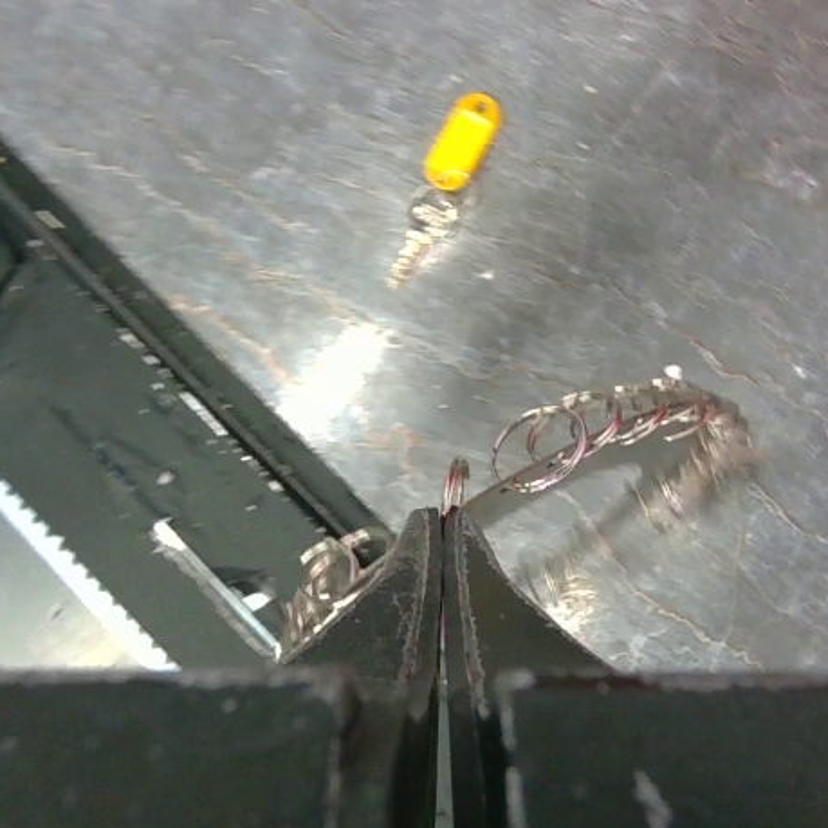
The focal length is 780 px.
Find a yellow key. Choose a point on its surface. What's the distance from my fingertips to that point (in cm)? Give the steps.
Where the fingertips would meet: at (442, 526), depth ≈ 14.9 cm
Yellow key: at (475, 118), depth ≈ 36.5 cm
Forward = object depth − fingertip depth = 36.5 − 14.9 = 21.6 cm
Right of the fingertips ≈ 1.2 cm
Down from the fingertips ≈ -16.6 cm
Straight-line distance = √(forward² + right² + down²) = √(21.6² + 1.2² + (-16.6)²) = 27.3 cm
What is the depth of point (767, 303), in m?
0.349
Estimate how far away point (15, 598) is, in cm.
43.6
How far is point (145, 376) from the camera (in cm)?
41.2
